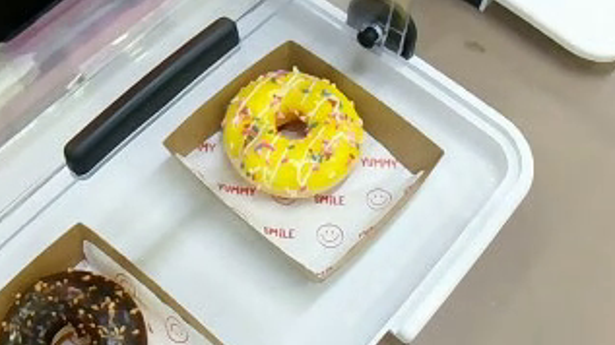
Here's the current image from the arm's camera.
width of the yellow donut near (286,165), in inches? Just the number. 3.5
